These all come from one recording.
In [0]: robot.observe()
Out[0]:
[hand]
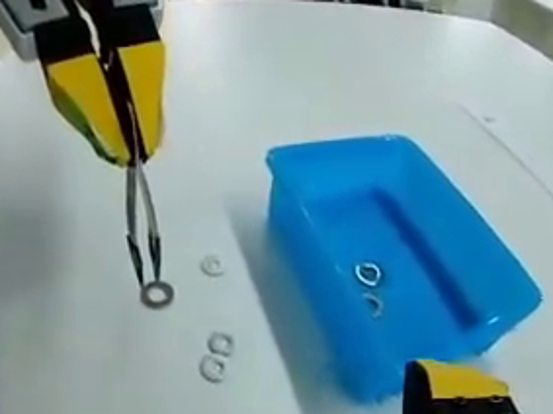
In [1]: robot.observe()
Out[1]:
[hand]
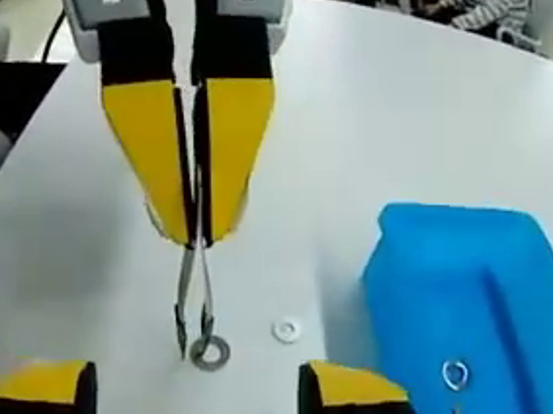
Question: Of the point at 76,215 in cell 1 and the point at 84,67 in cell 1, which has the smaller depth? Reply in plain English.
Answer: The nearer one is the point at 76,215 in cell 1.

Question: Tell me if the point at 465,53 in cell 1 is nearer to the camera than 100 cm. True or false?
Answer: True

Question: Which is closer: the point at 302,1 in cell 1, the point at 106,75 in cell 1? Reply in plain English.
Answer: The point at 106,75 in cell 1 is closer.

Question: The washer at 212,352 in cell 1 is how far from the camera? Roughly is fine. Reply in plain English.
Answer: Close to 19 cm.

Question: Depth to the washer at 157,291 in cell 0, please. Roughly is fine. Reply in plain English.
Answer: Looks like 24 cm.

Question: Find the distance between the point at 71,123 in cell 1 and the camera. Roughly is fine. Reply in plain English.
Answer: Close to 30 cm.

